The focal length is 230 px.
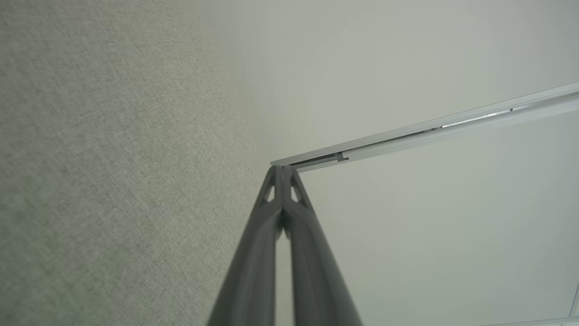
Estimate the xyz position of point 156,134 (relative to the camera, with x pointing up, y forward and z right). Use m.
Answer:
(0.025, 0.190, -0.113)

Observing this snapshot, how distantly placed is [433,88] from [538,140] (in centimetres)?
36.8

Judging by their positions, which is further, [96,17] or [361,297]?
[361,297]

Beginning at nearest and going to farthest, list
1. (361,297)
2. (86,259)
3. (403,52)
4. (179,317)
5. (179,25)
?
(86,259) → (179,317) → (179,25) → (403,52) → (361,297)

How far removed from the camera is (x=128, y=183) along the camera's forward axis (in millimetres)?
156

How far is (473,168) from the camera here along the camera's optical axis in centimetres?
70.2

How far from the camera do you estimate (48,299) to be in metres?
0.10

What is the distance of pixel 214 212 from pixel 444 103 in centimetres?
67.7

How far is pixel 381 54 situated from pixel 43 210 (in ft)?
2.20

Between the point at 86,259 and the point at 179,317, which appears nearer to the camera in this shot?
the point at 86,259

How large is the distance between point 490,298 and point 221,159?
111.6 cm

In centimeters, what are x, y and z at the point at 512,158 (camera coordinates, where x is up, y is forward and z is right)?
(1.4, 66.6, 68.2)

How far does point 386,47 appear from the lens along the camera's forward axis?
1.869 ft

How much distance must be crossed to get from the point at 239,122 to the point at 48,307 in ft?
0.94

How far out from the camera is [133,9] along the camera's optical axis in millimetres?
201

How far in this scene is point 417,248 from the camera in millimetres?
877

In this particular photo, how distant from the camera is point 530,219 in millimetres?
746

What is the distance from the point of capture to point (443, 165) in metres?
0.71

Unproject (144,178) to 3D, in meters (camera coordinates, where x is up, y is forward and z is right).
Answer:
(-0.011, 0.168, -0.109)

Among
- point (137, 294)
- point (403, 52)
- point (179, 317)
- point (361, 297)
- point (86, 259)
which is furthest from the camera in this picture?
point (361, 297)

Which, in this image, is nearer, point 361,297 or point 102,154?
point 102,154

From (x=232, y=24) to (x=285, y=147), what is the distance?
0.38m

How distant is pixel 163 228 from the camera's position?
6.85 inches
